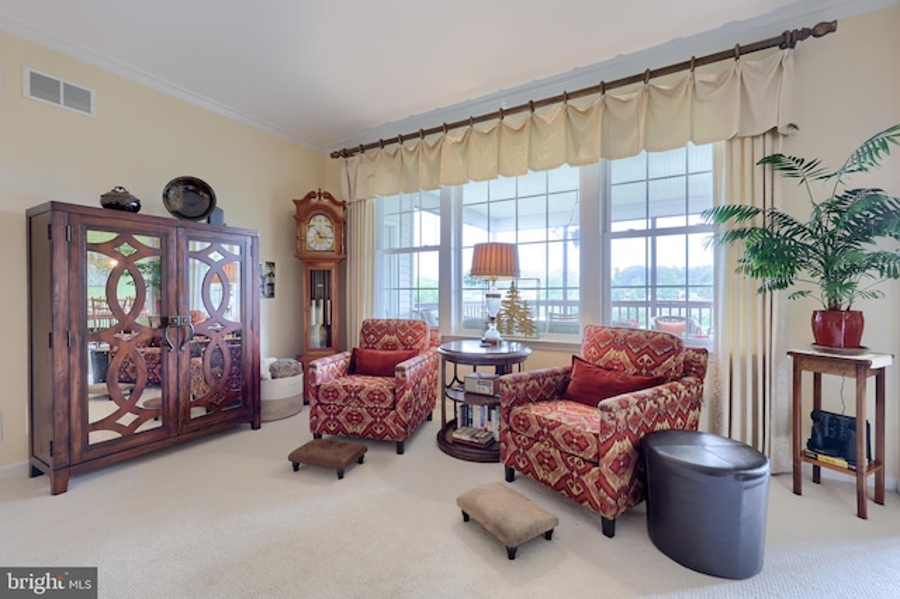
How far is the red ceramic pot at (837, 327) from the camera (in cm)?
206.6
